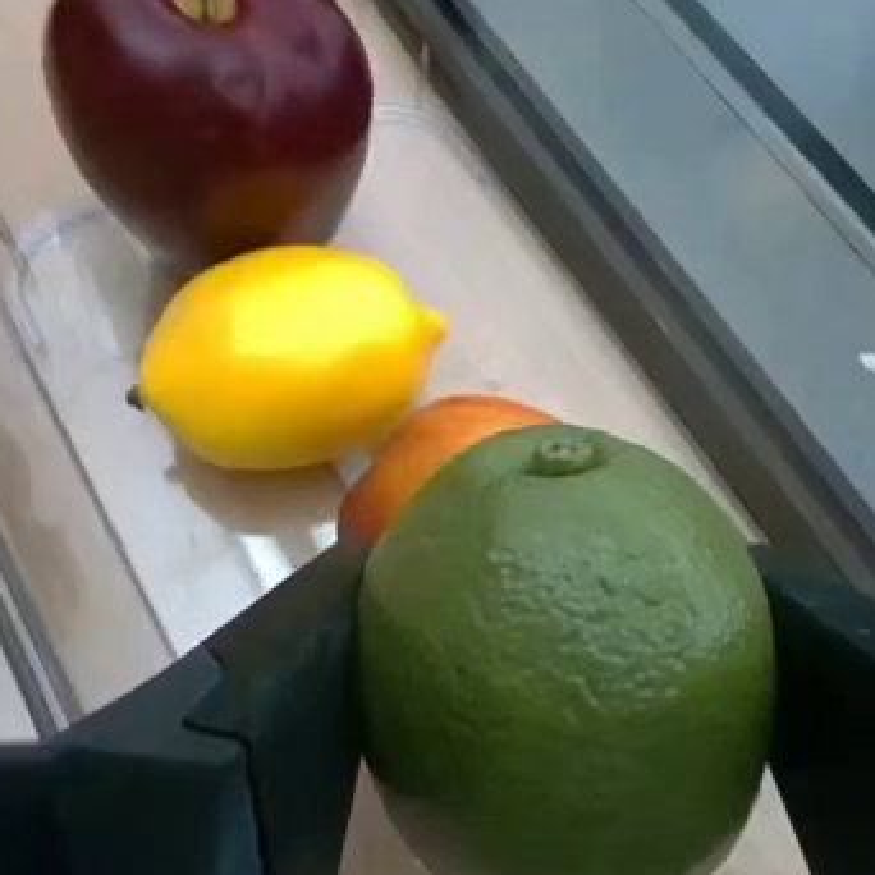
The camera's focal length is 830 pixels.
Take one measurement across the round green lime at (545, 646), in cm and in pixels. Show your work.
True size ≈ 4.3 cm
Edge pixels: (359, 646), (773, 646)
Apparent size = 773 − 359 = 414 px
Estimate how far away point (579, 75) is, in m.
0.28
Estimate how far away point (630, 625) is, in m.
0.08
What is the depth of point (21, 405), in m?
0.21
